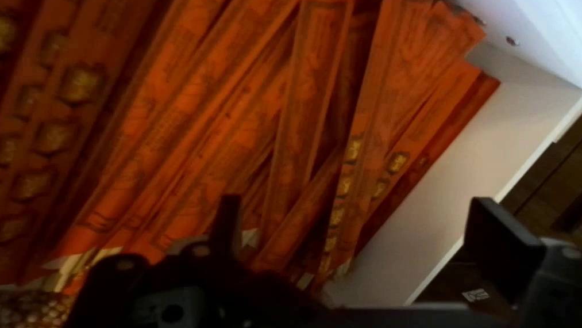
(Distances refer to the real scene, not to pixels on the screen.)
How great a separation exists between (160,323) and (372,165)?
0.172 metres

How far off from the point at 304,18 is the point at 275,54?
0.022 metres

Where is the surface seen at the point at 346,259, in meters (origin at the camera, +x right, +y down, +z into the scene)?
(0.041, 0.071, 0.316)

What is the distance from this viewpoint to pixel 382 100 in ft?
0.740

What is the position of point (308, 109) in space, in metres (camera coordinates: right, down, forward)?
(0.009, -0.028, 0.217)

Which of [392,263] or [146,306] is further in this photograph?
[392,263]

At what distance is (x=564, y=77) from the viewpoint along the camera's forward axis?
0.842 ft

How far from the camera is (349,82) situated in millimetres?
221

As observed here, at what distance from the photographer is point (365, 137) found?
9.37 inches

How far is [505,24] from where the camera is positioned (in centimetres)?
20.9

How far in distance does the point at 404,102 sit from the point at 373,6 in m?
0.062

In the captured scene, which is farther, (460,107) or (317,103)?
(460,107)

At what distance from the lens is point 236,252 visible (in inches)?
5.24

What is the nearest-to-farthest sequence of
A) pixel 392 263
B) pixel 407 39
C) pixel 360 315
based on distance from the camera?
pixel 360 315, pixel 407 39, pixel 392 263

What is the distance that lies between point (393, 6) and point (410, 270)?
193 millimetres

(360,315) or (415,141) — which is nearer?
(360,315)

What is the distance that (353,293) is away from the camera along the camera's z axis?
0.337m

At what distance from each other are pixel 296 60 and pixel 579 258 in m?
0.132

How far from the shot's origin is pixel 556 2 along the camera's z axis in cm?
15.8

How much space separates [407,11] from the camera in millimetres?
196

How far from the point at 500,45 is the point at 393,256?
0.161m

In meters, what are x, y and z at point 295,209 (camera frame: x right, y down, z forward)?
(0.002, 0.028, 0.262)

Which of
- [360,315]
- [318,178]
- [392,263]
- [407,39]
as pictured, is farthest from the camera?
[392,263]
